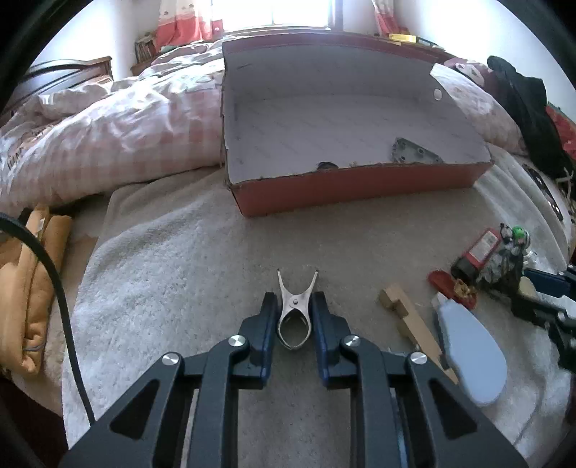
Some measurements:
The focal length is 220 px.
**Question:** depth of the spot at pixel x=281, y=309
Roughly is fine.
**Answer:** approximately 0.12 m

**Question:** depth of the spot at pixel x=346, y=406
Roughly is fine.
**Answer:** approximately 0.09 m

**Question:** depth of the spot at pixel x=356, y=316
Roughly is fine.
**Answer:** approximately 0.12 m

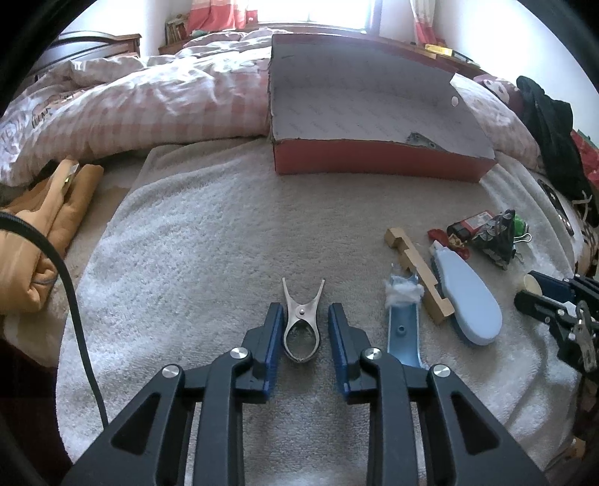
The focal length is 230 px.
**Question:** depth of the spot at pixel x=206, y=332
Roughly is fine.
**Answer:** approximately 0.12 m

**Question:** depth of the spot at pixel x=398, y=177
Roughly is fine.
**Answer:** approximately 0.22 m

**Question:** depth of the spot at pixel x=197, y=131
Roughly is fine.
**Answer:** approximately 0.24 m

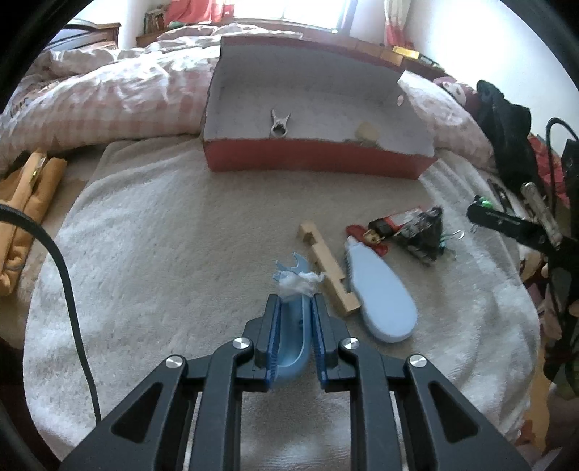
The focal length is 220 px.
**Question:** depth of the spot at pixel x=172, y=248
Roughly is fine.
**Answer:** approximately 0.15 m

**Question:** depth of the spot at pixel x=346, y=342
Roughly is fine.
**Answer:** approximately 0.08 m

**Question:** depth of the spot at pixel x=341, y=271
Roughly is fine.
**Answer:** approximately 0.15 m

